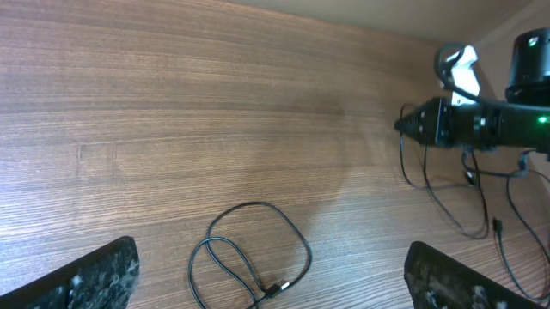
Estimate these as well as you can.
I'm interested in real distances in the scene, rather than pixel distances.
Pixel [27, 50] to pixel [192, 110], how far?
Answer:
~215 millimeters
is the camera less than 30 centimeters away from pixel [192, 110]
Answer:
no
